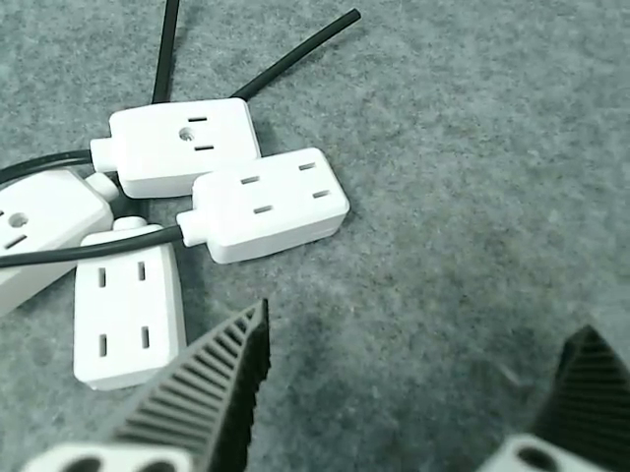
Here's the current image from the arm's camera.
Kindly provide the distance between the outlets seen at (266, 202) and the spot at (541, 366). Measure in m. 0.114m
Kindly provide the distance between the spot at (586, 97) and the spot at (212, 84). Measure in m. 0.172m
Kindly provide the distance between the spot at (622, 193) and the spot at (587, 71). Measure in m. 0.066m
Kindly provide the distance between the spot at (21, 247) and the spot at (184, 361). Measure in m. 0.083m
